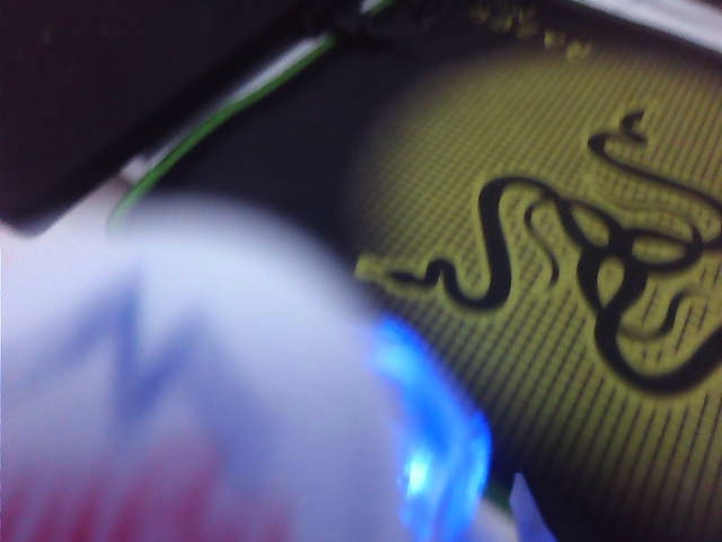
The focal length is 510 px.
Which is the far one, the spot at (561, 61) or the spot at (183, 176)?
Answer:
spot at (561, 61)
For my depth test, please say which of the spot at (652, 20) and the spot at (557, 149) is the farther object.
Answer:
spot at (652, 20)
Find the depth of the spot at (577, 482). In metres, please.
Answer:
0.137
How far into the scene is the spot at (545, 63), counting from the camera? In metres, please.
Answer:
0.242
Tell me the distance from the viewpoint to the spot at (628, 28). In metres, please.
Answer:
0.262
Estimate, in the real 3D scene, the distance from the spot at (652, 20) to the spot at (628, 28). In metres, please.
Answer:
0.017
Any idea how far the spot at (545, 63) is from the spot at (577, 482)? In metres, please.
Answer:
0.188
